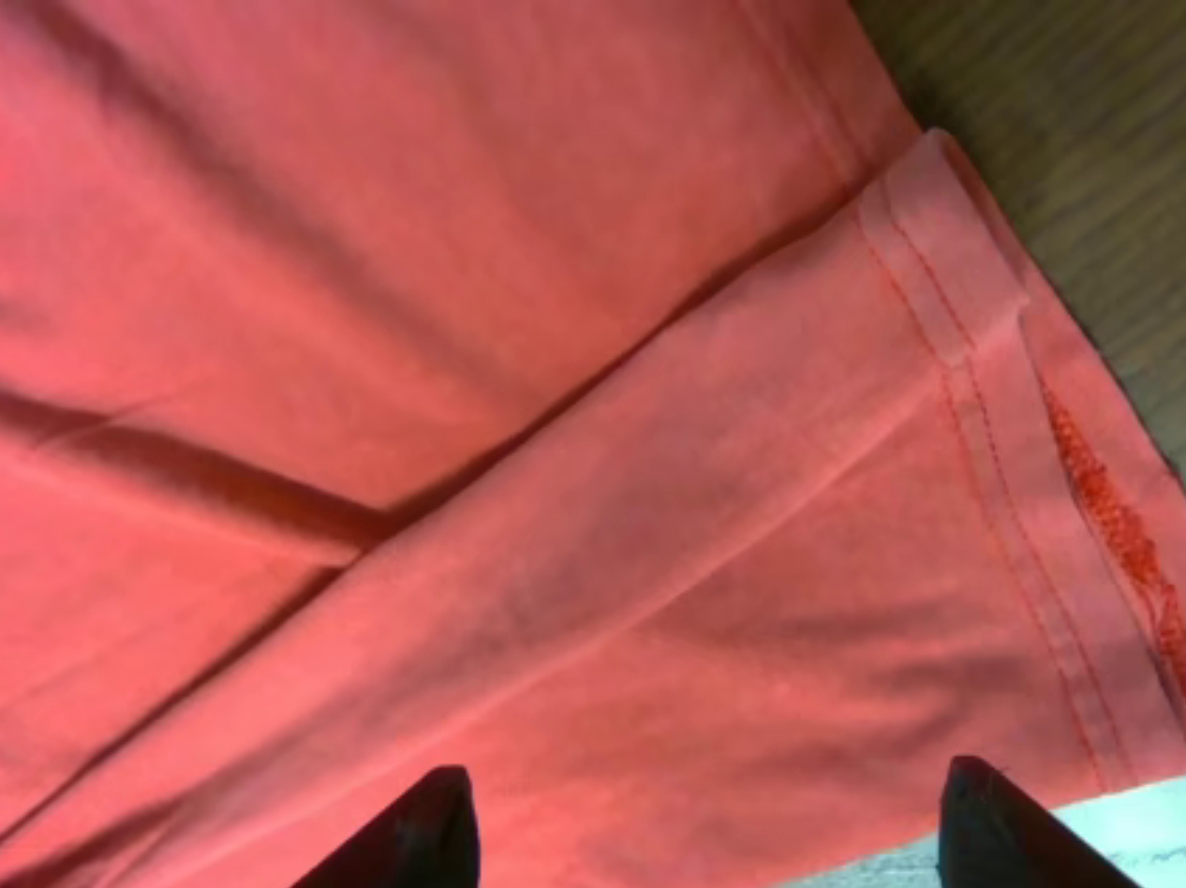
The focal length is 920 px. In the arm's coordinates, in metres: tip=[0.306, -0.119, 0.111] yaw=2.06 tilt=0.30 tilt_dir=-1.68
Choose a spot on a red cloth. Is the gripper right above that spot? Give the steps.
Red cloth: at (470, 397)
Going straight down, the gripper lands at: (838, 519)
Error right in the picture ≈ -0.092 m
Error up in the picture ≈ 0.024 m
Picture right, in the arm's axes = (cos(yaw), sin(yaw)) = (cos(2.06), sin(2.06)) = (-0.470, 0.883)
Picture up, in the arm's axes = (-sin(yaw), cos(yaw)) = (-0.883, -0.470)
Move = error right * picture right + error up * picture up = -0.092 * (-0.470, 0.883) + 0.024 * (-0.883, -0.470) = (0.022, -0.093) m
Target = tip + move = (0.306, -0.119) + (0.022, -0.093) = (0.328, -0.212) m
Length of the move = sqrt(0.022^2 + (-0.093)^2) = 0.096 m
Lined up (within 0.02 m)? 0.096 >= 0.02, so no
